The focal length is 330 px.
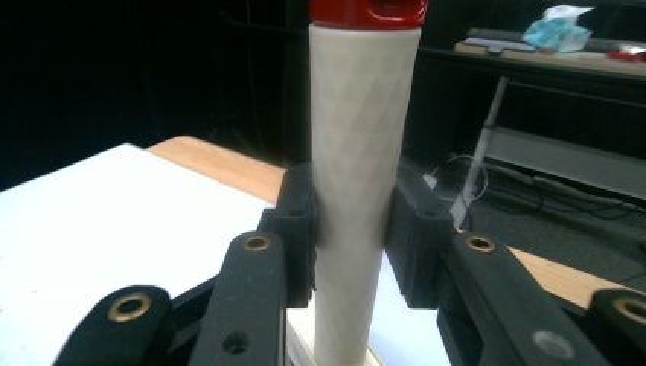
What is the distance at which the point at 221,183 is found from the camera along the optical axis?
41.9cm

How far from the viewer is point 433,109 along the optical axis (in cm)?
161.3

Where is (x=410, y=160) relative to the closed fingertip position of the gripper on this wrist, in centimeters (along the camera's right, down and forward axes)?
(47.7, -12.7, 171.5)

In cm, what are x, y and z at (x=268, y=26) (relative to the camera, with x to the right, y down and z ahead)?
(-20.3, -59.2, 125.3)

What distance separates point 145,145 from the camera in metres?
1.276

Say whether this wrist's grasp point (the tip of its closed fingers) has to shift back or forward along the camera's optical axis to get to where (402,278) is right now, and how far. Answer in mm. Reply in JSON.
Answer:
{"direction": "back", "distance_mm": 30}

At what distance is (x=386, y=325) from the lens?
25.7 cm

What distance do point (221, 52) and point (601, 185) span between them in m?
1.628

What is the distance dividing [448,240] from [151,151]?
1.752 ft

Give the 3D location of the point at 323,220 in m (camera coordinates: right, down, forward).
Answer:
(0.000, 0.010, 0.091)

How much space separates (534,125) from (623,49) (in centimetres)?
45.5

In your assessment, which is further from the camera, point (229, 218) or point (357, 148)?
point (229, 218)

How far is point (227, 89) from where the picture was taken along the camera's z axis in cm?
141.1

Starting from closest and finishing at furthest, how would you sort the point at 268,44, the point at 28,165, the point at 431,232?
the point at 431,232
the point at 28,165
the point at 268,44

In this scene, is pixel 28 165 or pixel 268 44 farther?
pixel 268 44

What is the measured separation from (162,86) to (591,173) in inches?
68.42

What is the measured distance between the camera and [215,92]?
1421 millimetres

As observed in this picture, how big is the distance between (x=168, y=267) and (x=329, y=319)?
23.2cm

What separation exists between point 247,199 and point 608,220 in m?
1.899

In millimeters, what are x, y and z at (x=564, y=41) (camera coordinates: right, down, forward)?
(687, -399, 932)

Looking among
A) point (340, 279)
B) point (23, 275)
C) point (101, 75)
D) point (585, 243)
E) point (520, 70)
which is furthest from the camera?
point (585, 243)

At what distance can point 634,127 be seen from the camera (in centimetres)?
124.1

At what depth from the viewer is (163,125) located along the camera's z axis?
1.320 metres

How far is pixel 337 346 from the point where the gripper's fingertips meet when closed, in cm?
5.8

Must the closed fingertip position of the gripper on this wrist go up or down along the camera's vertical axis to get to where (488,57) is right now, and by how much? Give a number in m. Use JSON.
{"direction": "up", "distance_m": 0.338}

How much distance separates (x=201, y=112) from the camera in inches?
57.51

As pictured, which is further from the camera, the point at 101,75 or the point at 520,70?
the point at 101,75
